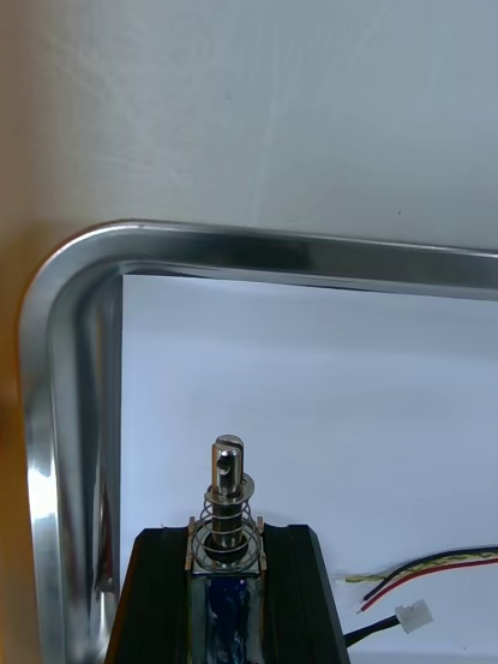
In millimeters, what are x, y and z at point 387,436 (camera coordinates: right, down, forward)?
(59, 45, 206)

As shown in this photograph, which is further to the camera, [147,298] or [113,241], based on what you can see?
[147,298]

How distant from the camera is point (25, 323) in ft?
0.469

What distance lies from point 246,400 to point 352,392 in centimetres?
4.4

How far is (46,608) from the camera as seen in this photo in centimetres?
18.8

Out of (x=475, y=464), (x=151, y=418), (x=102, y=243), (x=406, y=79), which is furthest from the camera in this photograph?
(x=475, y=464)

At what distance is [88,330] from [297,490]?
11.6 centimetres

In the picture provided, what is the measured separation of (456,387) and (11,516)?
0.200 m

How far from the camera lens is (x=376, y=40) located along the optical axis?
151 mm

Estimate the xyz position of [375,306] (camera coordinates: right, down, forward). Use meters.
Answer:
(0.048, -0.010, 0.184)

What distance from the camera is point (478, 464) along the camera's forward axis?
0.710ft

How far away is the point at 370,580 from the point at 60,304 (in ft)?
0.656

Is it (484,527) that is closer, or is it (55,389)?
(55,389)

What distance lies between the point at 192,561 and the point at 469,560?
7.93 inches

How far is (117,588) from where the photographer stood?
0.224 metres

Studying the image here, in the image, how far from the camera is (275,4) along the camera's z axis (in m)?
0.144

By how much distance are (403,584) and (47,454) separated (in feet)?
0.613

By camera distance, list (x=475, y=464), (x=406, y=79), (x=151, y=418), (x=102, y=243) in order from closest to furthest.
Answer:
(x=102, y=243), (x=406, y=79), (x=151, y=418), (x=475, y=464)

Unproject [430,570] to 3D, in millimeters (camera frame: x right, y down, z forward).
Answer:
(90, 118, 239)

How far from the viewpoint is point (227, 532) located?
0.306 ft

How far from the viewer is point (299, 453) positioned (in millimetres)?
205

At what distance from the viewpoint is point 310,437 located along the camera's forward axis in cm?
20.2
